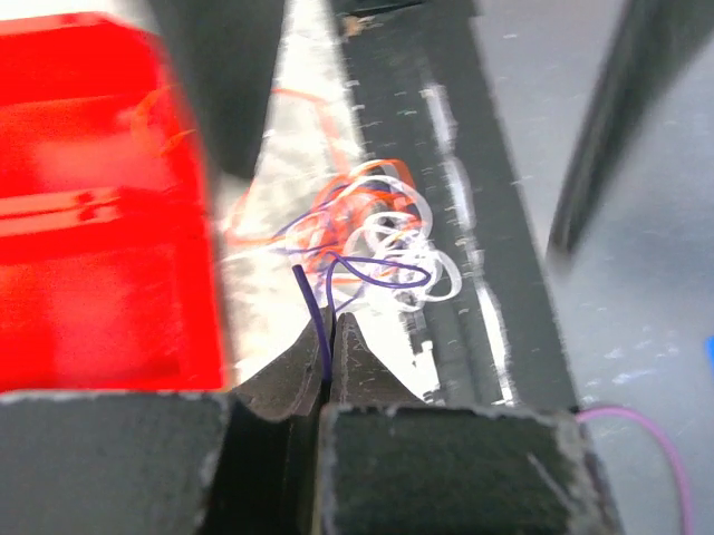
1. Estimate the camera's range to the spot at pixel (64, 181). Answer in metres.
About 0.324 metres.
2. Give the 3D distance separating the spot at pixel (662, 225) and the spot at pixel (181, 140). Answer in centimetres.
About 38.6 centimetres.
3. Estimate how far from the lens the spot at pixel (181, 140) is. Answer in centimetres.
About 30.0 centimetres.
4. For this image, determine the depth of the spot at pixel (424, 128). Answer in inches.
About 13.9 inches.
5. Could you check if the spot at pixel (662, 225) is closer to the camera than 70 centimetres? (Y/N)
Y.
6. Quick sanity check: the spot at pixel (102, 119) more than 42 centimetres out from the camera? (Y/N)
N.
